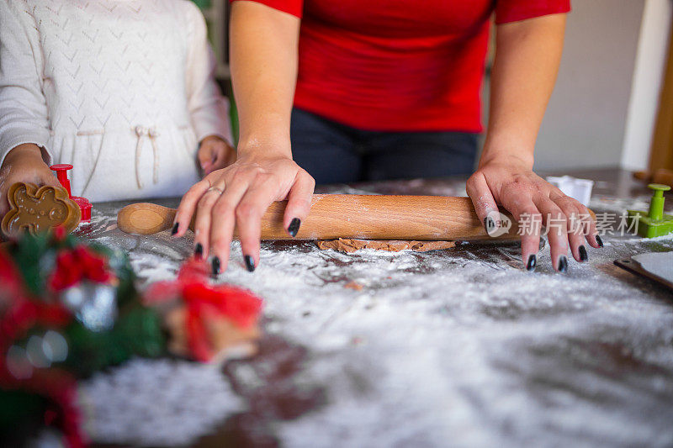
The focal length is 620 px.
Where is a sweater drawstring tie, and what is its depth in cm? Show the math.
Location: (139, 152)
Endpoints: (142, 187), (146, 128)
Apparent span = √((146 - 142)² + (187 - 128)²) = 59 px
Real span ≈ 6.8 cm
Depth = focal length · real span / apparent span = 620 · 6.8 / 59 = 71.5 cm
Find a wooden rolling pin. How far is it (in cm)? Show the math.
Location: (346, 218)
Endpoints: (117, 218), (511, 218)
Apparent span = 511 - 117 = 394 px
Real span ≈ 34.0 cm
Depth = focal length · real span / apparent span = 620 · 34.0 / 394 = 53.5 cm
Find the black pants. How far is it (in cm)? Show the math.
Location: (376, 151)
Endpoints: (292, 146), (474, 158)
Apparent span = √((474 - 292)² + (158 - 146)²) = 182 px
Real span ≈ 23.5 cm
Depth = focal length · real span / apparent span = 620 · 23.5 / 182 = 80.1 cm
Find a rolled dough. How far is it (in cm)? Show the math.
Location: (383, 245)
Endpoints: (315, 243), (455, 245)
Apparent span = √((455 - 315)² + (245 - 243)²) = 140 px
Real span ≈ 12.1 cm
Depth = focal length · real span / apparent span = 620 · 12.1 / 140 = 53.6 cm
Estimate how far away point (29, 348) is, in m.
0.319
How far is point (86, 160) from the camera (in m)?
0.685
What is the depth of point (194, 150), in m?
0.761
